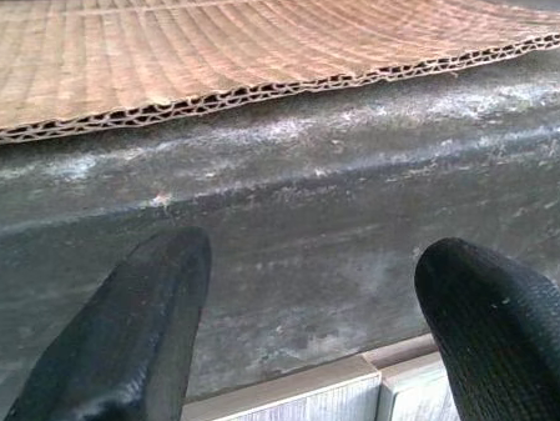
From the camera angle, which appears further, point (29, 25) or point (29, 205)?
point (29, 25)

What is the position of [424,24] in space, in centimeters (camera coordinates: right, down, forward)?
(6.4, -8.2, 22.4)

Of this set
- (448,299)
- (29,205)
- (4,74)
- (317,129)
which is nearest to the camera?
(448,299)

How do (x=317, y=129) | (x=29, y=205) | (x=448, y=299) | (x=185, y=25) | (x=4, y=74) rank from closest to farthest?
(x=448, y=299) < (x=29, y=205) < (x=317, y=129) < (x=4, y=74) < (x=185, y=25)

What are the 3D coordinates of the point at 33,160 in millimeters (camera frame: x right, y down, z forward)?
(-65, -13, 135)

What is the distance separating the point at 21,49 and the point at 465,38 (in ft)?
0.56

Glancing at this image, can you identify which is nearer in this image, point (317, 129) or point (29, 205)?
point (29, 205)

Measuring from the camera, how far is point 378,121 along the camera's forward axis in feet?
0.49

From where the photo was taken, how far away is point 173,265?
0.08 metres

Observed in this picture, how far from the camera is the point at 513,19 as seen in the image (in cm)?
21.1

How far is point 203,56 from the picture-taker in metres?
0.19

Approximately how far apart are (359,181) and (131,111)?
6.3 cm

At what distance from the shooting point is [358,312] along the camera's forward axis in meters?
0.17

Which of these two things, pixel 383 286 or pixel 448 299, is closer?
pixel 448 299

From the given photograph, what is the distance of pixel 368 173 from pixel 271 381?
0.282ft

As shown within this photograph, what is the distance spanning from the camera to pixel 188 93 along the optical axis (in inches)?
5.69

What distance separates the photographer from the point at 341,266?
15.1cm

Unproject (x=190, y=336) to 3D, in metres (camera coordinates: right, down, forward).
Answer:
(-0.016, 0.022, 0.089)

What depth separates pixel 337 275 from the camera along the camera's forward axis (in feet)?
0.50

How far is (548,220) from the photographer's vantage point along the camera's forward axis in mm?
168

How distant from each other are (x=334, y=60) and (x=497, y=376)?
126 millimetres

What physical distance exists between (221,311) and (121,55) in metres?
0.11

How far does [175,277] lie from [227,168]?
0.06 meters
